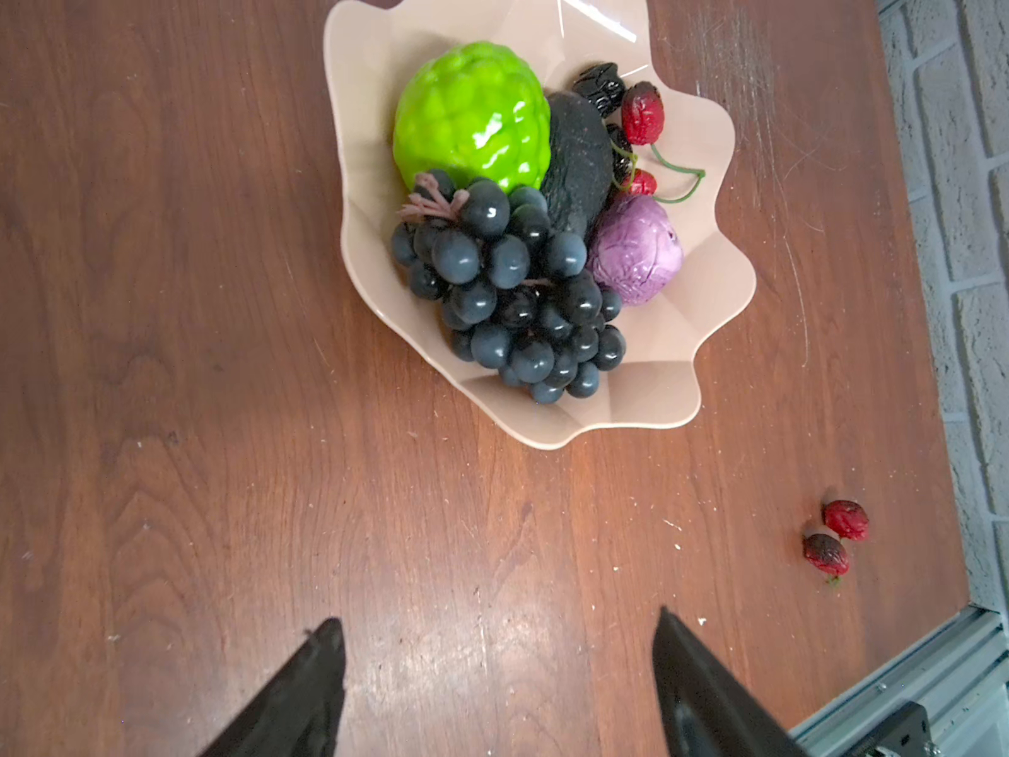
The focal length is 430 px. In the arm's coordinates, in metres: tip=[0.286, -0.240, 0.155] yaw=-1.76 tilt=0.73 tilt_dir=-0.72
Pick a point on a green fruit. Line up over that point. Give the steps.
Green fruit: pixel (472, 117)
Spot straight below the gripper: (386, 532)
Error right in the picture ≈ 0.015 m
Error up in the picture ≈ 0.168 m
Picture right, in the arm's axes = (cos(yaw), sin(yaw)) = (cos(-1.76), sin(-1.76)) = (-0.188, -0.982)
Picture up, in the arm's axes = (-sin(yaw), cos(yaw)) = (0.982, -0.188)
Move = error right * picture right + error up * picture up = 0.015 * (-0.188, -0.982) + 0.168 * (0.982, -0.188) = (0.162, -0.046) m
Target = tip + move = (0.286, -0.240) + (0.162, -0.046) = (0.448, -0.286) m
Distance to move = sqrt(0.162^2 + (-0.046)^2) = 0.168 m
Lined up already (within 0.02 m)? 0.168 >= 0.02, so no
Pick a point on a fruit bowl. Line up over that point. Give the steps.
Fruit bowl: pixel (564, 35)
Spot straight below the gripper: (386, 532)
Error right in the picture ≈ 0.091 m
Error up in the picture ≈ 0.278 m
Picture right, in the arm's axes = (cos(yaw), sin(yaw)) = (cos(-1.76), sin(-1.76)) = (-0.188, -0.982)
Picture up, in the arm's axes = (-sin(yaw), cos(yaw)) = (0.982, -0.188)
Move = error right * picture right + error up * picture up = 0.091 * (-0.188, -0.982) + 0.278 * (0.982, -0.188) = (0.256, -0.142) m
Target = tip + move = (0.286, -0.240) + (0.256, -0.142) = (0.542, -0.382) m
Distance to move = sqrt(0.256^2 + (-0.142)^2) = 0.293 m
Lined up already (within 0.02 m)? 0.293 >= 0.02, so no
